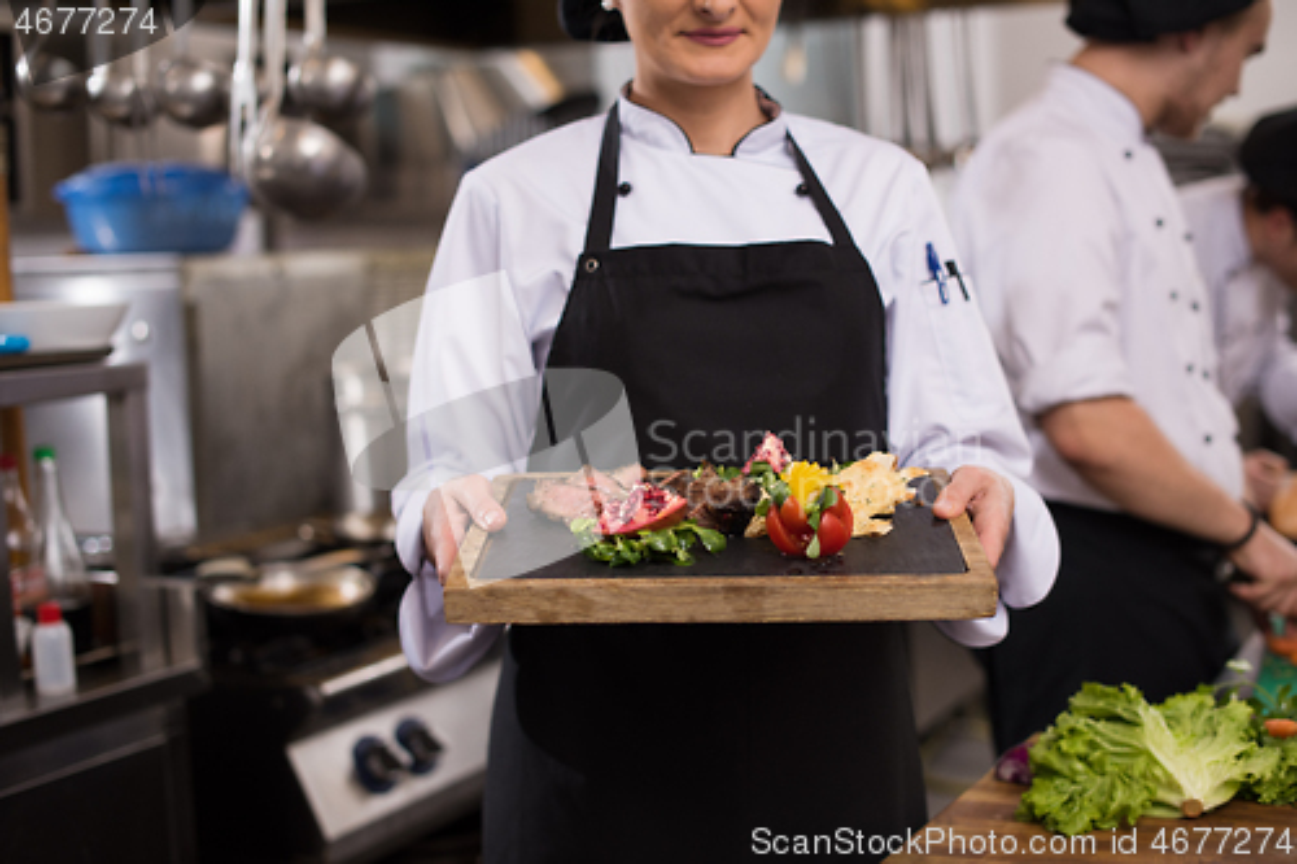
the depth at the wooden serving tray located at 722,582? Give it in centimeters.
roughly 150 centimeters
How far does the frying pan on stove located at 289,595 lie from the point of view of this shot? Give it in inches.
roughly 104 inches
